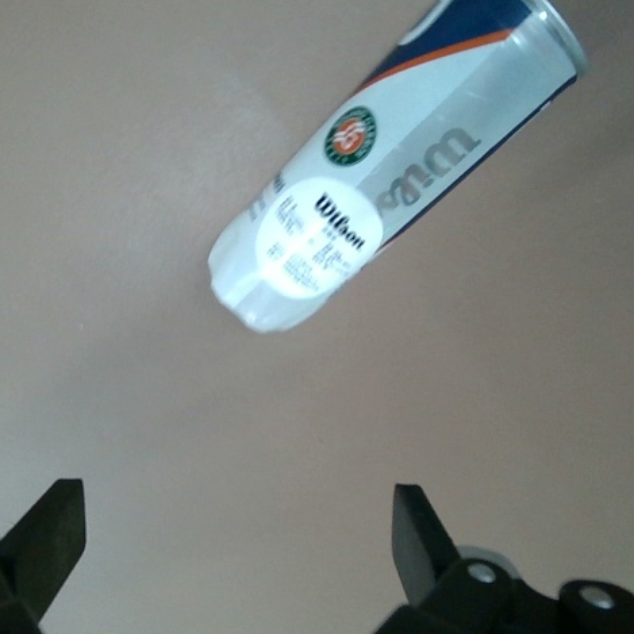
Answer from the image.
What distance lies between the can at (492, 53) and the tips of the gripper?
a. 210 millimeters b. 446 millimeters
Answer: a.
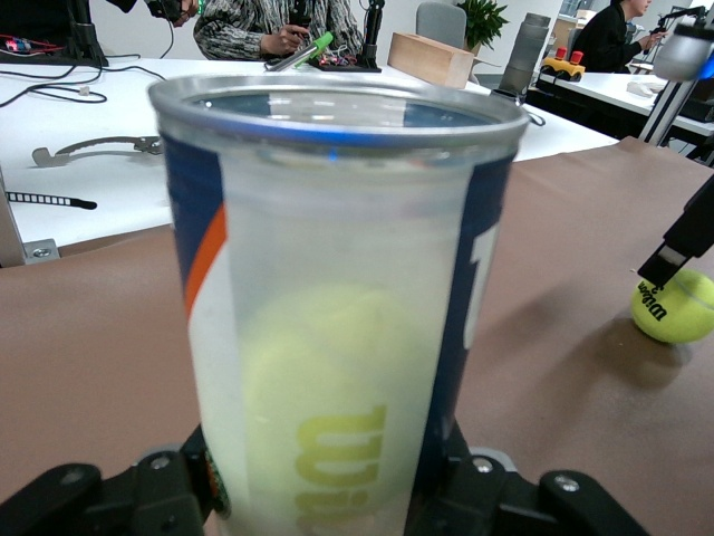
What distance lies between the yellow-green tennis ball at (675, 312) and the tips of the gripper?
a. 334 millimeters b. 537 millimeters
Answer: a.
